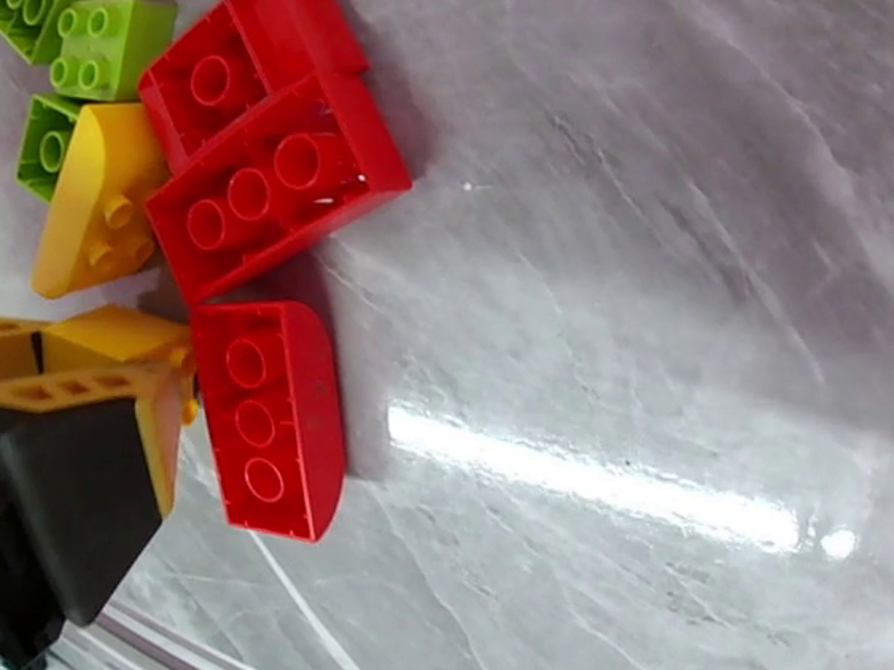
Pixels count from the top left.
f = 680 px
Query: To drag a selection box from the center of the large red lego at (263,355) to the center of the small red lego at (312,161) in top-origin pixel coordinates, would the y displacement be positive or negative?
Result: Negative
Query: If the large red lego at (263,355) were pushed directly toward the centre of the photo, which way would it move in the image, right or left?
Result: Right
